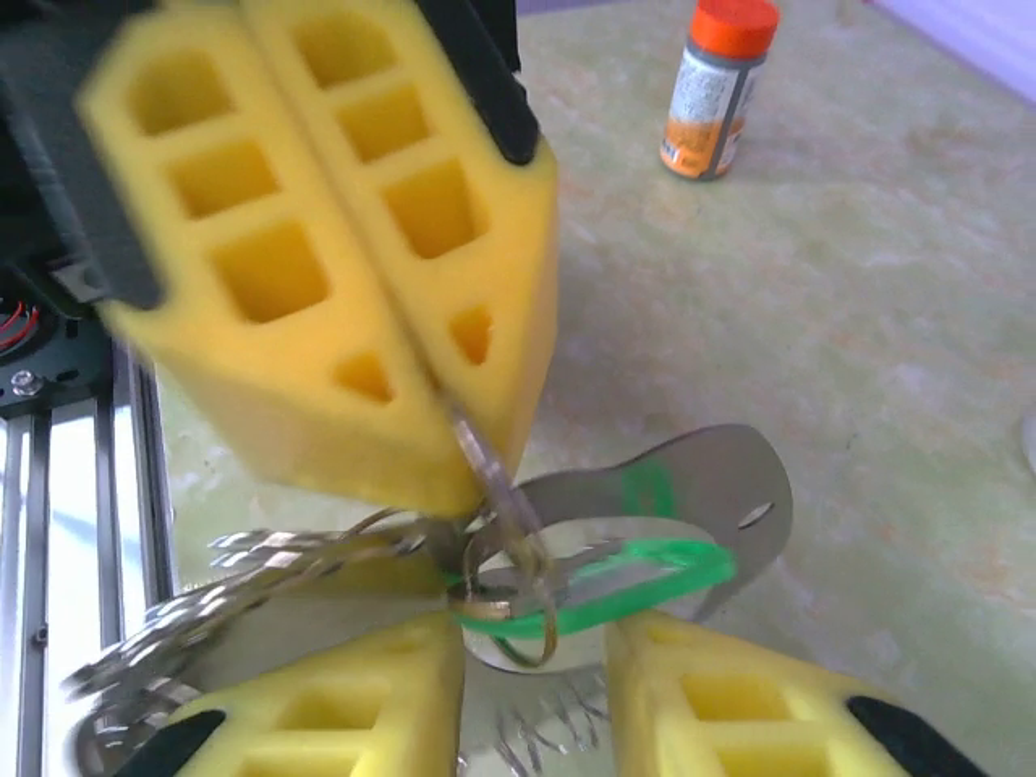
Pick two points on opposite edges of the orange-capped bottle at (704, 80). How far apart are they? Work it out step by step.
Physical span: about 4.8 cm
Opposite edges: (679, 72), (749, 96)
Apparent span = sqrt((749 - 679)^2 + (96 - 72)^2) = 74 px
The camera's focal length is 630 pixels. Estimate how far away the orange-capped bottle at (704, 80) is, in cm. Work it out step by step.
Distance from the camera = focal length * physical span / apparent span = 630 * 4.8 / 74 = 40.9 cm
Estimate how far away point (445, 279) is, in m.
0.067
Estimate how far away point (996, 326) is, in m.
0.385
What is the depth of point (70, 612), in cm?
27.0
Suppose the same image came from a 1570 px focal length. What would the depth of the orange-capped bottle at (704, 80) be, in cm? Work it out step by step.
Distance from the camera = focal length * physical span / apparent span = 1570 * 4.8 / 74 = 101.8 cm
